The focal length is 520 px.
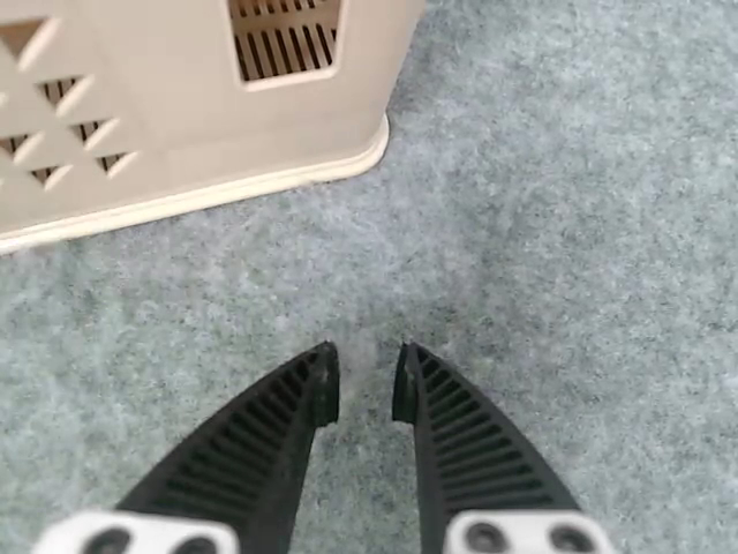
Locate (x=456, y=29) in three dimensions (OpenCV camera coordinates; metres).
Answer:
(0.029, -0.094, 0.197)

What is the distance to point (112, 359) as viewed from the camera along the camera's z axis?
14.8 cm

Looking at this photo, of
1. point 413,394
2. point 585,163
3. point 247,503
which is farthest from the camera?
point 585,163

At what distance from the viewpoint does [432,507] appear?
0.279 feet

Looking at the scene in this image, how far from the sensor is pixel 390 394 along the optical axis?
0.515 feet

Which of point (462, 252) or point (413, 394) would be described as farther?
point (462, 252)

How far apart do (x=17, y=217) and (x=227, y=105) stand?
69 millimetres

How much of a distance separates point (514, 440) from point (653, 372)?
9.9cm

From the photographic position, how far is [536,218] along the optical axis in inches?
7.10

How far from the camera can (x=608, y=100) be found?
7.83 inches

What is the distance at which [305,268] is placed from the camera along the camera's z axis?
6.41 inches

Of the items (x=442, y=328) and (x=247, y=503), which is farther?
(x=442, y=328)

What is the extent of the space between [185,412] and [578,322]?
126mm

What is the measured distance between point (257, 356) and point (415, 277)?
0.06 meters

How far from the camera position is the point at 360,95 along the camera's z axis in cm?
13.5

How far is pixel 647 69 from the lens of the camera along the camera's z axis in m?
0.21

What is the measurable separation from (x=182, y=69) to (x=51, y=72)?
0.02 m

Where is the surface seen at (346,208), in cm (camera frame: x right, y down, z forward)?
(-1.1, -2.3, 17.0)

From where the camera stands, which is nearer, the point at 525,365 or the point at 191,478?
the point at 191,478

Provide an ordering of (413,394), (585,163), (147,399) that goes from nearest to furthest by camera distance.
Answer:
(413,394), (147,399), (585,163)

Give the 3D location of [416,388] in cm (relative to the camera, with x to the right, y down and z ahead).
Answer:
(0.8, 2.5, 11.9)

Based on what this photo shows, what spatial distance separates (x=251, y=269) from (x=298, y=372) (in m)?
0.05

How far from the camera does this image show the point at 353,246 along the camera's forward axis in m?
0.17
